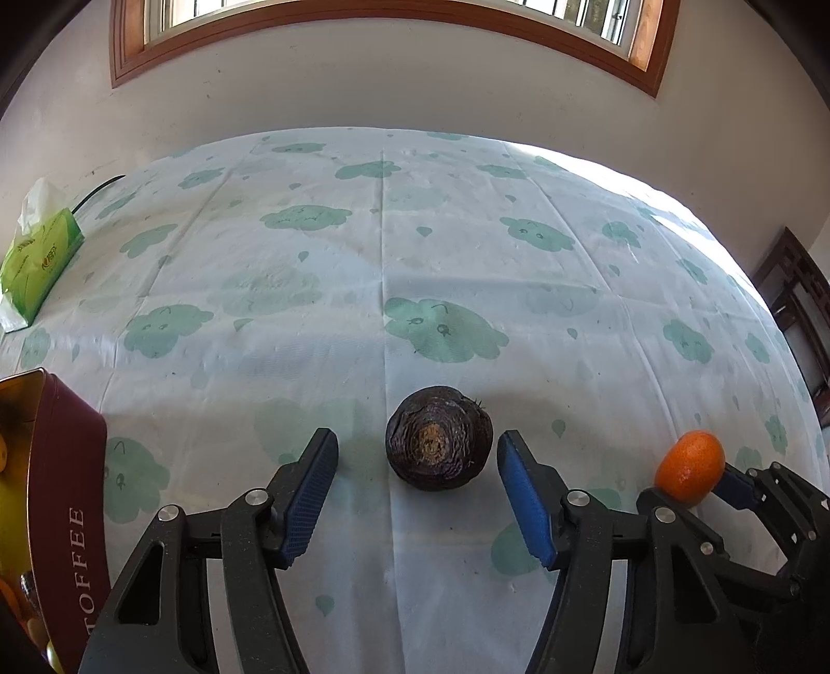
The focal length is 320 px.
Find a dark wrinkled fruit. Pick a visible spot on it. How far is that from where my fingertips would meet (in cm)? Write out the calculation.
Where the fingertips would meet: pixel (415, 434), depth ≈ 13.1 cm
Dark wrinkled fruit: pixel (439, 436), depth ≈ 10.5 cm
Ahead = object depth - fingertip depth = 10.5 - 13.1 = -2.6 cm
Right of the fingertips ≈ 0.8 cm
Down from the fingertips ≈ -0.6 cm
Straight-line distance = sqrt(ahead^2 + right^2 + down^2) = sqrt((-2.6)^2 + 0.8^2 + (-0.6)^2) = 2.8 cm
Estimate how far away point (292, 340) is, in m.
0.150
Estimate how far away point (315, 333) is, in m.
0.154
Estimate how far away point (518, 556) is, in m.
0.102
